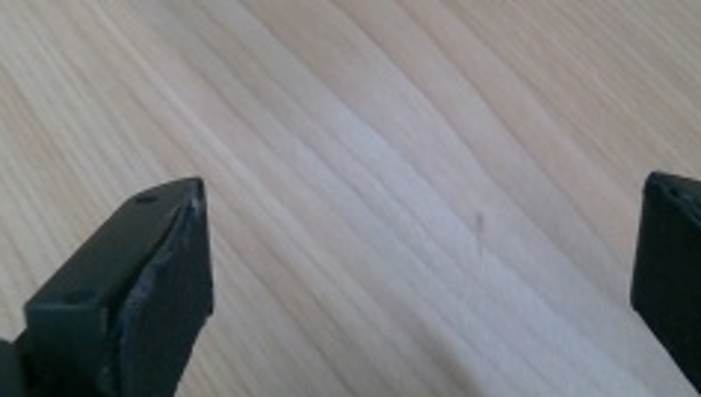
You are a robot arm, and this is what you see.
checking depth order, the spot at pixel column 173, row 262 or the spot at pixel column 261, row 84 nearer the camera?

The spot at pixel column 173, row 262

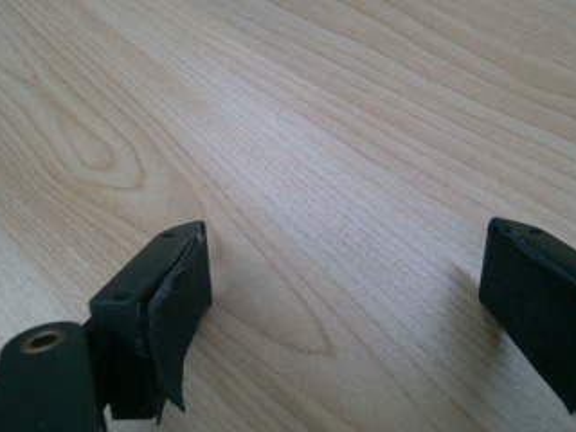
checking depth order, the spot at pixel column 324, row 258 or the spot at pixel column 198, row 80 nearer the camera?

The spot at pixel column 324, row 258

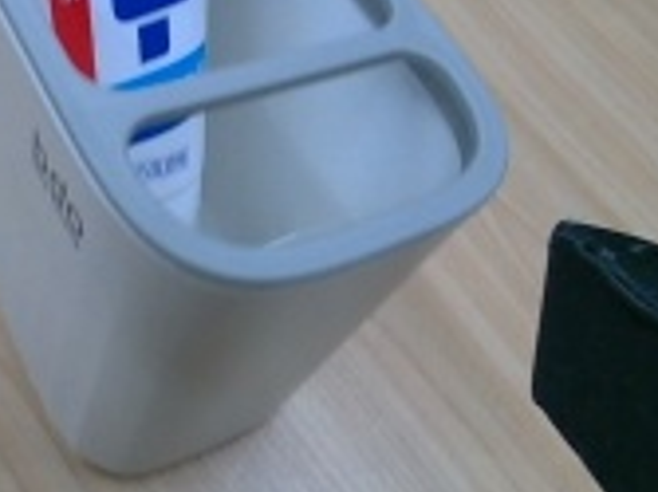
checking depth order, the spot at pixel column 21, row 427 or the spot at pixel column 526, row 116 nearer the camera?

The spot at pixel column 21, row 427

